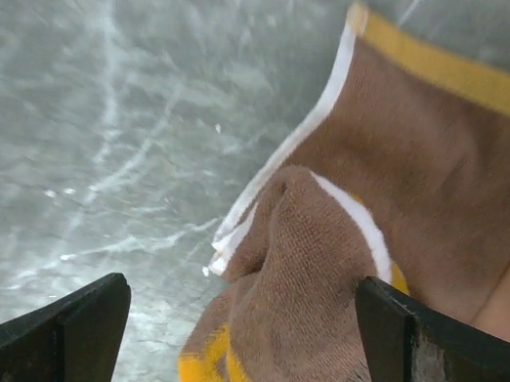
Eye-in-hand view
How far does the towel @ (401, 192) sit from the gripper fingertips in centimeters? Round it.
=> roughly 10 cm
